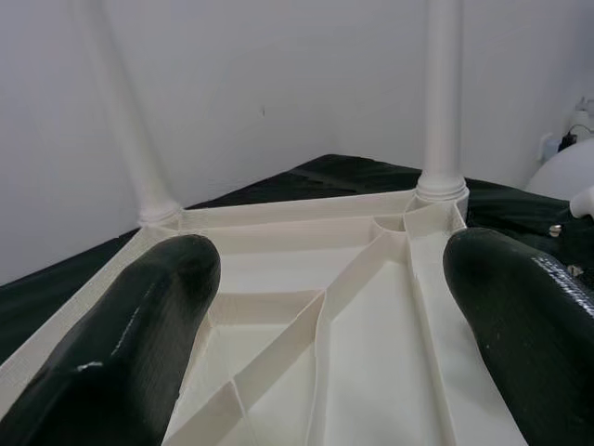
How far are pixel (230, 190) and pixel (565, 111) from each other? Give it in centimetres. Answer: 84.3 cm
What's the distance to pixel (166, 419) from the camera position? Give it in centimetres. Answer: 7.2 cm
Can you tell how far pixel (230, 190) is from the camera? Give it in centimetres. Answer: 50.0 cm
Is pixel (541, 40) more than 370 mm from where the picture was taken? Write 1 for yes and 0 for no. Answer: 1
